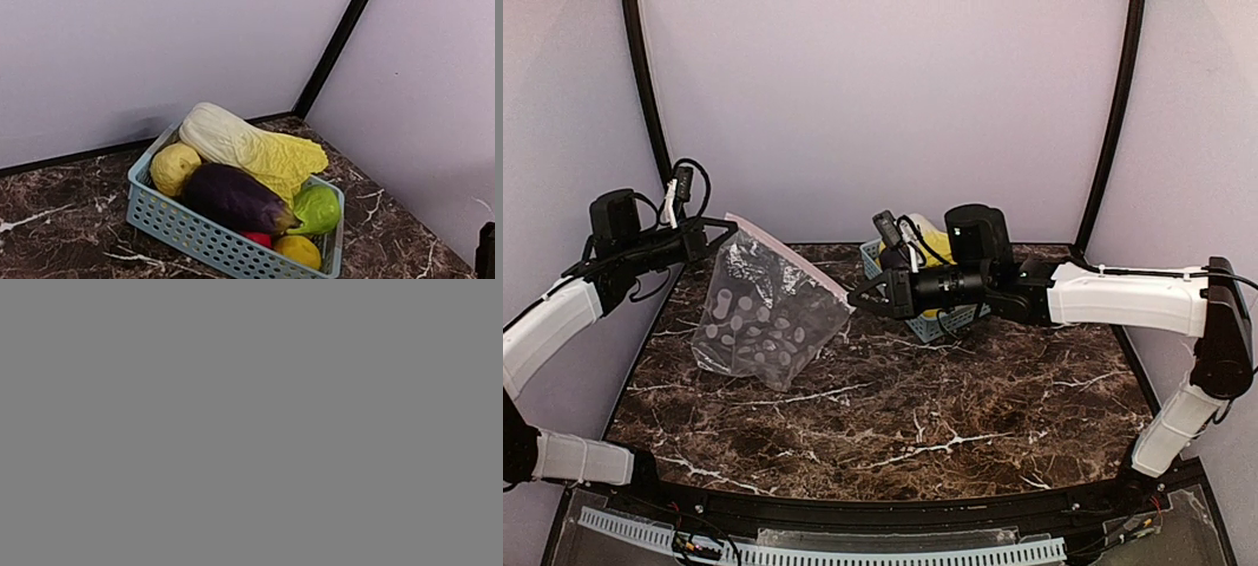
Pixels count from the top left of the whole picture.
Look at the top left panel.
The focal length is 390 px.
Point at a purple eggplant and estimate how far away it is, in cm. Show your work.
Location: (234, 196)
Edges: (189, 176), (290, 227)
Size in the image = √((290 - 189)² + (227 - 176)²) = 113 px
Real size ≈ 13.3 cm
Distance from the camera = focal length × real size / size in the image = 390 × 13.3 / 113 = 45.9 cm
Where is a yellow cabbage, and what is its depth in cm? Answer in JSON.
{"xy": [245, 147], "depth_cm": 51.0}
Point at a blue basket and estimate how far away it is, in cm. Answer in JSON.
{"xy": [211, 245], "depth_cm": 48.0}
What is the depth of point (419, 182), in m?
0.882
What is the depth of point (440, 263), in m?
0.714
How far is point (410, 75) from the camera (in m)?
0.865
